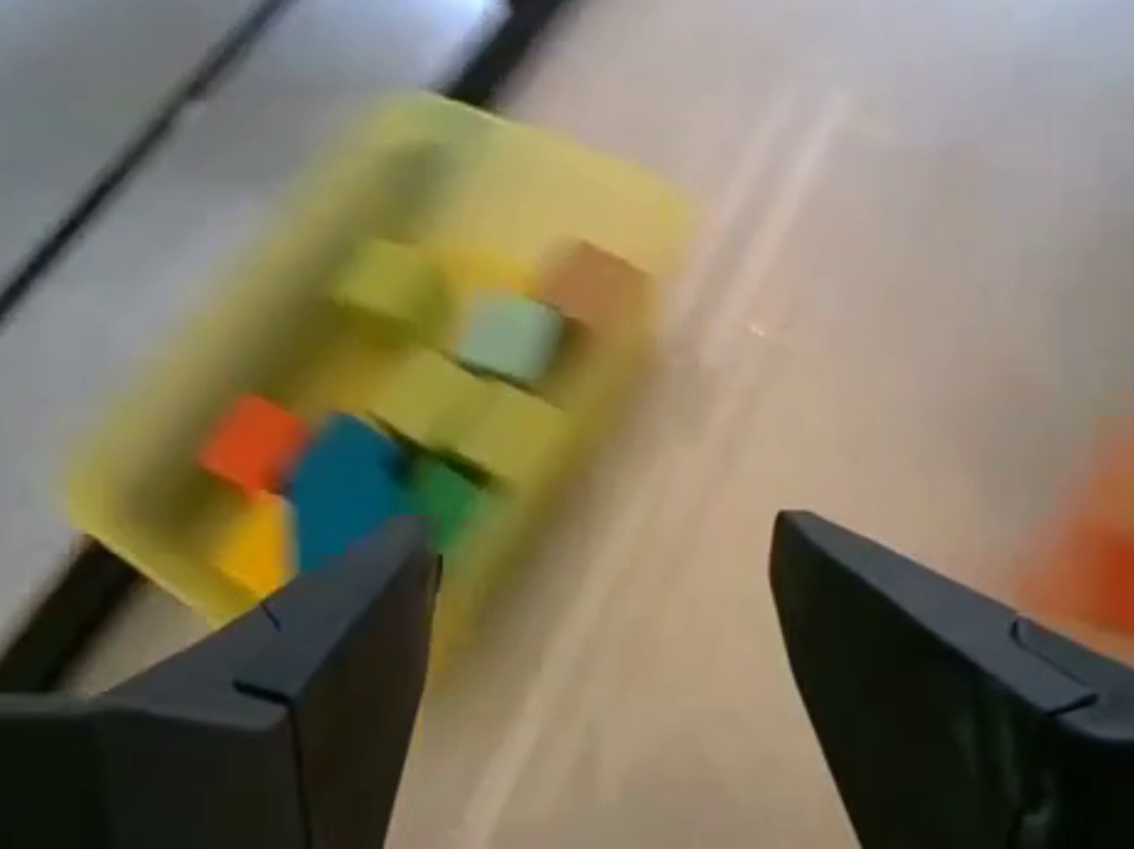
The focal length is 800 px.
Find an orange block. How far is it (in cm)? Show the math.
Position in the image: (259, 439)
Edge pixels: (233, 481), (277, 407)
Size in pixels = sqrt((277 - 233)**2 + (481 - 407)**2) = 86 px
True size ~ 2.9 cm
Distance = focal length * true size / size in pixels = 800 * 2.9 / 86 = 27.0 cm
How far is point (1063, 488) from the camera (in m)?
0.252
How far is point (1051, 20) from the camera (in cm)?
34.0
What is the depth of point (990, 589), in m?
0.243
